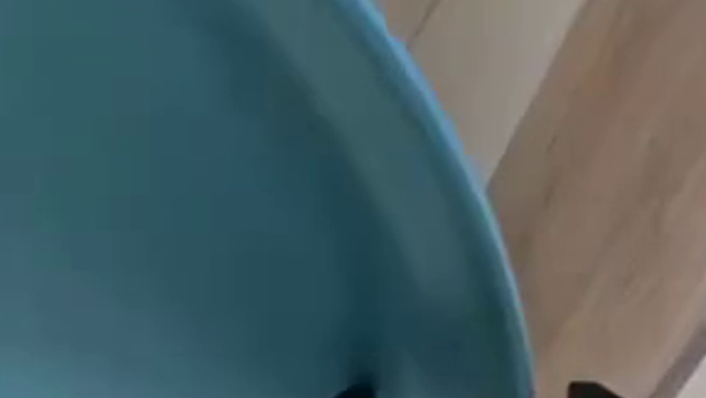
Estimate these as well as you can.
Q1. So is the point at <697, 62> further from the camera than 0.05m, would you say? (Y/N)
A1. Y

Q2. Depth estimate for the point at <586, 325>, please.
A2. 11.1cm

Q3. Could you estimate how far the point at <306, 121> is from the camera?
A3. 9.4cm

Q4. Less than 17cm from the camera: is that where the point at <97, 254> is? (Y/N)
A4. Y

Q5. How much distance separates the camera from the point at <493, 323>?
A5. 9.8cm

